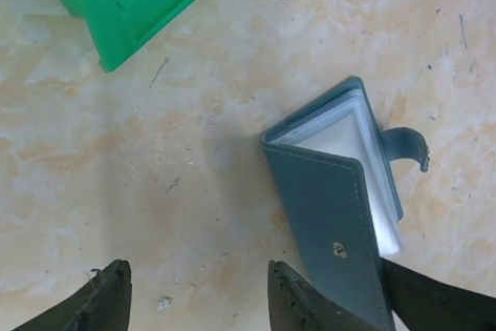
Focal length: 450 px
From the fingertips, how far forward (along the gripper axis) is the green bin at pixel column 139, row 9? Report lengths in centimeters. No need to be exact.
About 9 centimeters.
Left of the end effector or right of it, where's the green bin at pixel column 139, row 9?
Left.
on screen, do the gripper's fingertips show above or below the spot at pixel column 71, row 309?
Above.
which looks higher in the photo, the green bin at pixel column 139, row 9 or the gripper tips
The green bin at pixel column 139, row 9.
